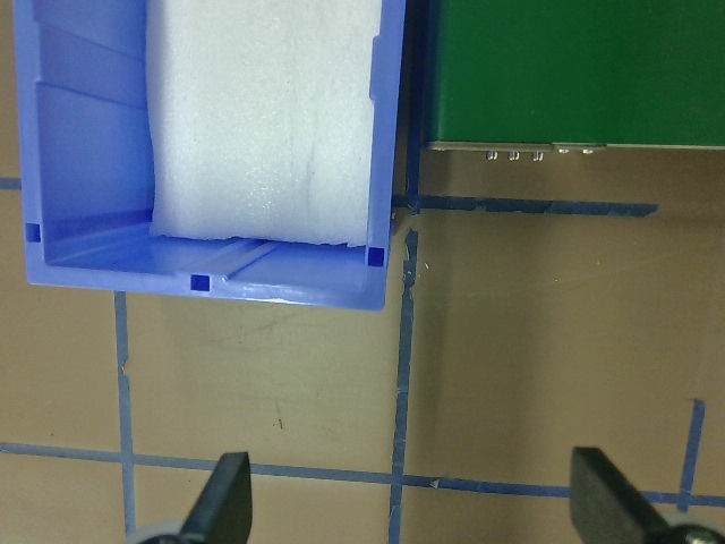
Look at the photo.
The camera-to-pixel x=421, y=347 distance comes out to 42.1 cm.
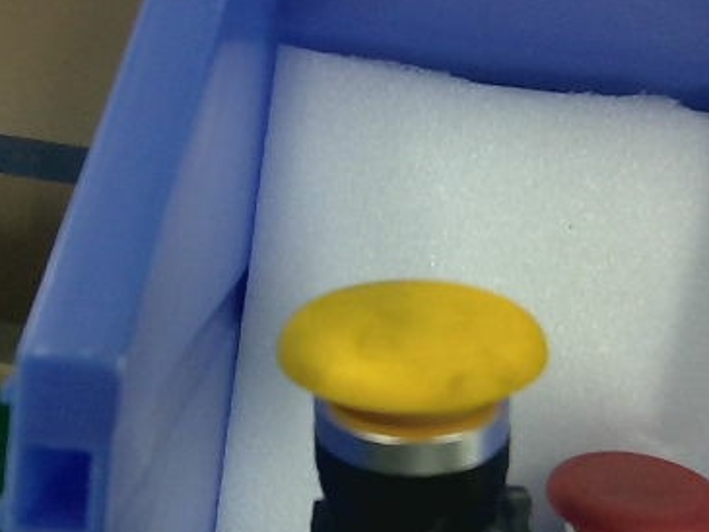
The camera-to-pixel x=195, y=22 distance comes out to 13.4 cm.
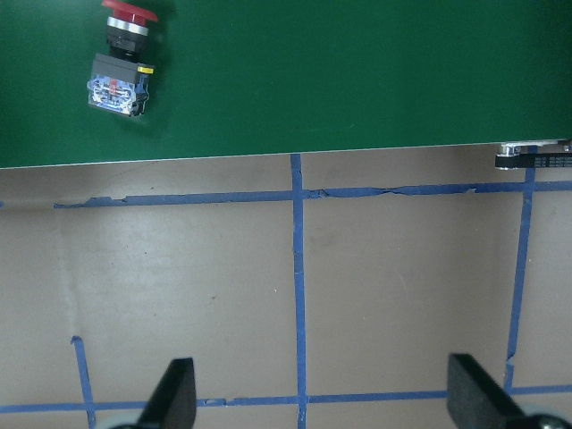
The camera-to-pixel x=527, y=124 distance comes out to 33.6 cm.
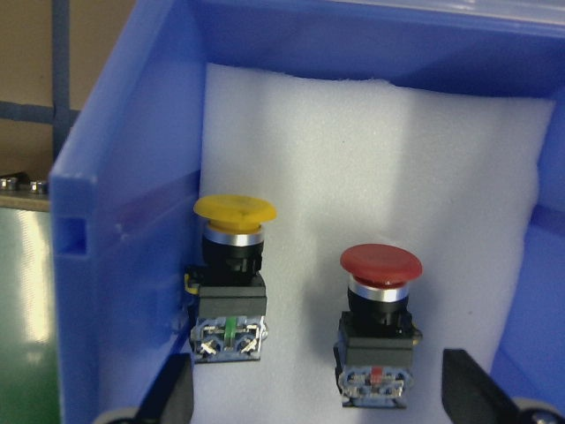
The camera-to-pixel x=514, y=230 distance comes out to 22.4 cm.
